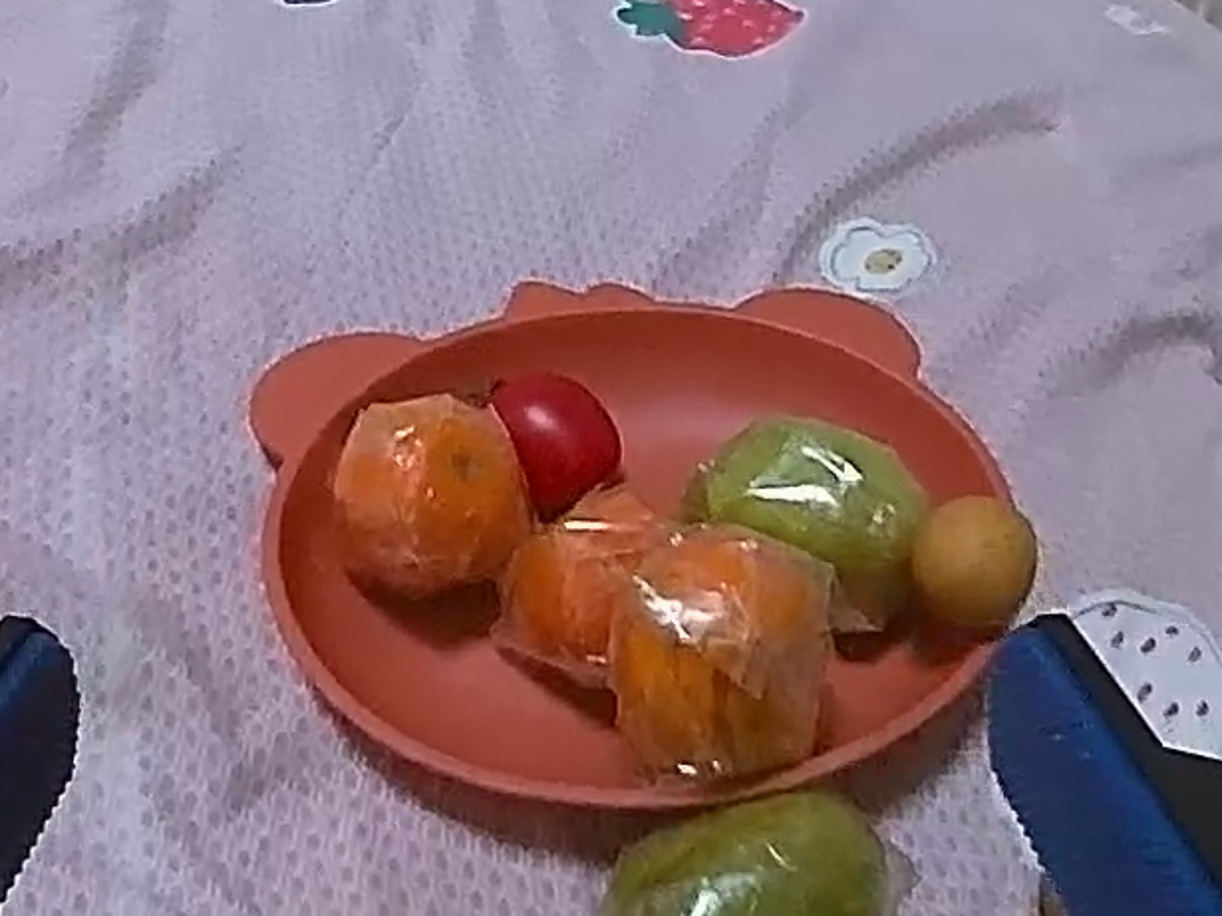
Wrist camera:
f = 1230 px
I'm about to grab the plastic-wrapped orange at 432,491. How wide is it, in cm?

approx. 3.7 cm

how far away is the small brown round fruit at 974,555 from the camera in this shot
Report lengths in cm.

approx. 21.5 cm

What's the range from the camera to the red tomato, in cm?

approx. 26.6 cm

